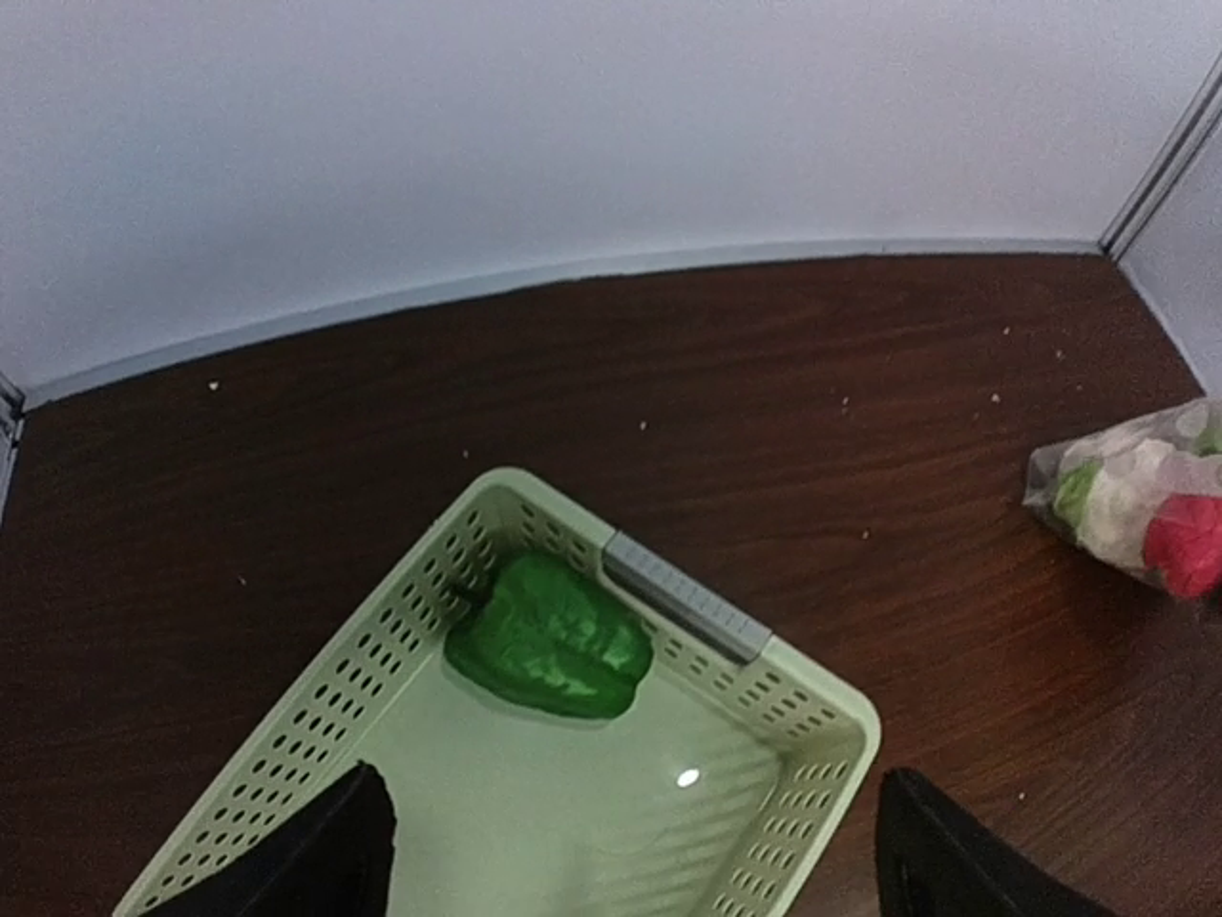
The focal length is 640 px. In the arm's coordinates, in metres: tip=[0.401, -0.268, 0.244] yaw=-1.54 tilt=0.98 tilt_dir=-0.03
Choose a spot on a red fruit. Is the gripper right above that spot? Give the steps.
Red fruit: at (1180, 549)
Spot straight below the gripper: (596, 827)
Offset right in the image ≈ 0.332 m
Offset up in the image ≈ 0.108 m
Image right, in the arm's axes = (cos(yaw), sin(yaw)) = (cos(-1.54), sin(-1.54)) = (0.031, -1.000)
Image up, in the arm's axes = (-sin(yaw), cos(yaw)) = (1.000, 0.031)
Move = offset right × image right + offset up × image up = 0.332 × (0.031, -1.000) + 0.108 × (1.000, 0.031) = (0.118, -0.329) m
Goal = tip + move = (0.401, -0.268) + (0.118, -0.329) = (0.519, -0.597) m
Distance to move = √(0.118² + (-0.329)²) = 0.350 m
Lined up (within 0.02 m)? 0.350 ≥ 0.02, so no
